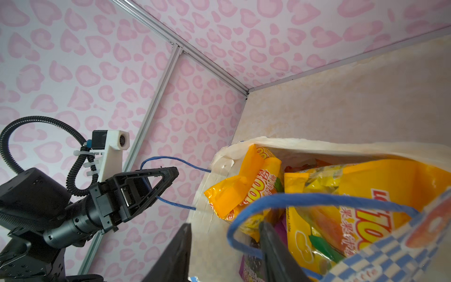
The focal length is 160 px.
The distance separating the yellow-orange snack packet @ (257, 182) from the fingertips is 16.9 cm.
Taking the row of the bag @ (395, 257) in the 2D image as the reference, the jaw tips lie above it.
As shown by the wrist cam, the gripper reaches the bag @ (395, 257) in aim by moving down.
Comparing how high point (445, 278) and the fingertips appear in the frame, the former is lower.
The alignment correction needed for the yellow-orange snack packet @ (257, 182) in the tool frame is 5.6 cm right and 8.2 cm down.
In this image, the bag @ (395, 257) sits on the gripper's right.
